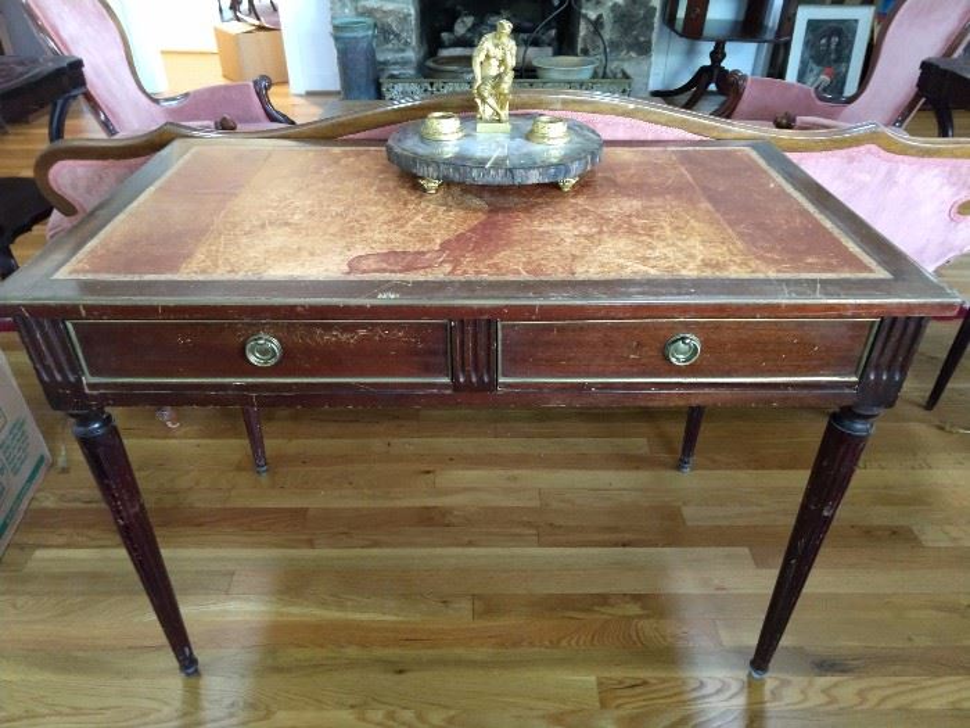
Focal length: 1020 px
Query: Is the separation between the gold statue of figure and the camera under 1 meter? Reply YES or NO.
Result: NO
Query: What's the distance from my viewpoint to the white bowl near (x=564, y=67) in m? Roughly is fine.
Result: About 4.1 meters
Query: how far away is pixel (x=261, y=530) from the camera in this shot
Use m. Roughly is fine.
Result: About 2.1 meters
Query: Which is nearer to the camera, would you say: pixel (x=86, y=312) or the metal container?
Result: Pixel (x=86, y=312)
Query: What's the range from the camera to pixel (x=388, y=88) in m? Roughly is fine.
Result: About 4.3 meters
Query: Calculate the distance from the white bowl near (x=564, y=67) to the metal container near (x=356, y=57). Use m. Roughly is fine.
Result: About 0.9 meters
Query: Pixel (x=43, y=481) is how far from the gold statue of figure near (x=494, y=78) in m? Roughly is fine.
Result: About 1.3 meters
